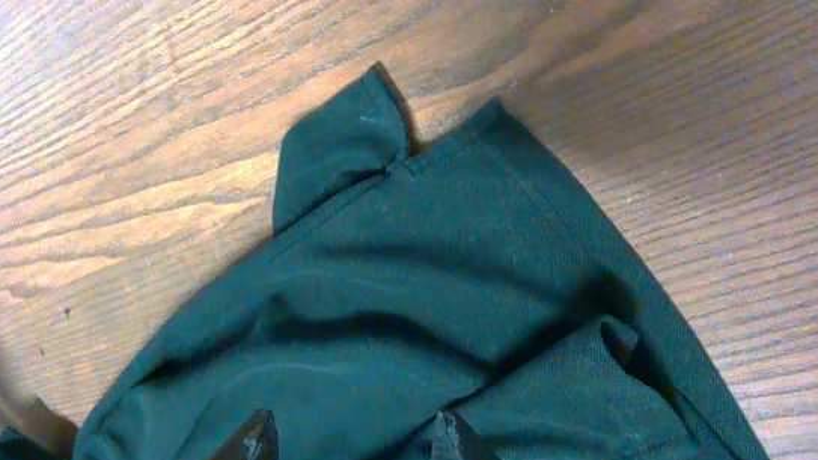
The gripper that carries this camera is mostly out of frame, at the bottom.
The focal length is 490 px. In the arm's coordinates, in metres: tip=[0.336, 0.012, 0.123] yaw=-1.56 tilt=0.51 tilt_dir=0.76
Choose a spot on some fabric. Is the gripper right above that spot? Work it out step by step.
Fabric: pixel (448, 287)
Where the gripper would land: (462, 331)
Error right in the picture ≈ -0.008 m
Error up in the picture ≈ 0.019 m
Picture right, in the arm's axes = (cos(yaw), sin(yaw)) = (cos(-1.56), sin(-1.56)) = (0.011, -1.000)
Picture up, in the arm's axes = (-sin(yaw), cos(yaw)) = (1.000, 0.011)
Move = error right × picture right + error up × picture up = -0.008 × (0.011, -1.000) + 0.019 × (1.000, 0.011) = (0.019, 0.008) m
New position = tip + move = (0.336, 0.012) + (0.019, 0.008) = (0.355, 0.020) m
Length of the move = √(0.019² + 0.008²) = 0.021 m
Lined up (within 0.02 m)? 0.021 ≥ 0.02, so no
